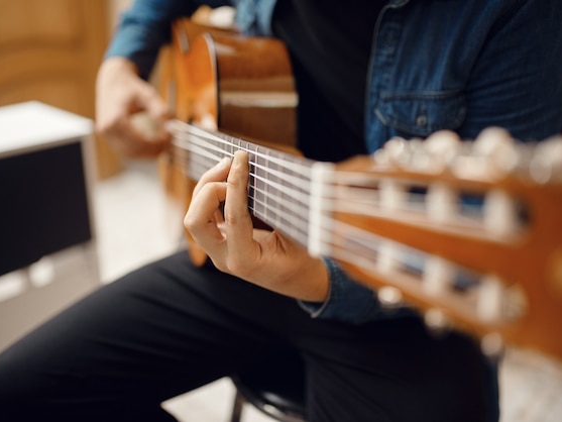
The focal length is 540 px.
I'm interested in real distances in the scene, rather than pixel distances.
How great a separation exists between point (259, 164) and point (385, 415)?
1.23ft

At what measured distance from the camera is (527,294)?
331mm

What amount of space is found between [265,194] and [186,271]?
38cm

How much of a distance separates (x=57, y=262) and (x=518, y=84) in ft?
3.94

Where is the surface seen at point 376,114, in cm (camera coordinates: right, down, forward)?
(15, -15, 85)

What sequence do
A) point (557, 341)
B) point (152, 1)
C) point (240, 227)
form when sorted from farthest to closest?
point (152, 1)
point (240, 227)
point (557, 341)

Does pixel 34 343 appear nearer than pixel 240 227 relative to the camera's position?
No

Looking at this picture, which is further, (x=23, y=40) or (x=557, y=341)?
(x=23, y=40)

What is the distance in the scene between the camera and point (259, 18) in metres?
1.00

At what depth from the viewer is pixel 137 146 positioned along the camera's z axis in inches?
42.3

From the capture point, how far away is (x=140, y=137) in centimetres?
107

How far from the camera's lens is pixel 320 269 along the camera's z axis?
0.71 m

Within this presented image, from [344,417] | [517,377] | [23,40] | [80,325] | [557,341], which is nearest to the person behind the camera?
[557,341]

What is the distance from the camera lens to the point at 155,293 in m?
0.88

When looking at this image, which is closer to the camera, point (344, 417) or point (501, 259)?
point (501, 259)

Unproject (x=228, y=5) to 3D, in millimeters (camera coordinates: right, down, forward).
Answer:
(-118, -461, 1222)

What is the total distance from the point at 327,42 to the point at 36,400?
701mm

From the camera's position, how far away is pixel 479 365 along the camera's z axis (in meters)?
0.76

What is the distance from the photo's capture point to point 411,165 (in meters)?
0.39

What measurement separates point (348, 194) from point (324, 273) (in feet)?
0.95

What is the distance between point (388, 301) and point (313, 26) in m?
0.59

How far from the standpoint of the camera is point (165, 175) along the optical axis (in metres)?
1.27

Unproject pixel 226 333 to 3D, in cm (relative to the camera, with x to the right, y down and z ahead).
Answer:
(-8, 19, 83)
